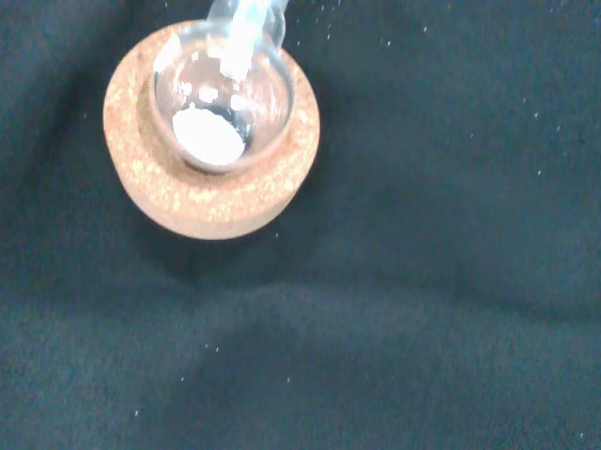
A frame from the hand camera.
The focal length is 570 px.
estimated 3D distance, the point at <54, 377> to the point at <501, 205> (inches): 7.6
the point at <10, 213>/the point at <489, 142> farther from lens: point at <489, 142>
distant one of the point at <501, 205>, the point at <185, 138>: point at <501, 205>
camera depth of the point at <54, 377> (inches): 8.0
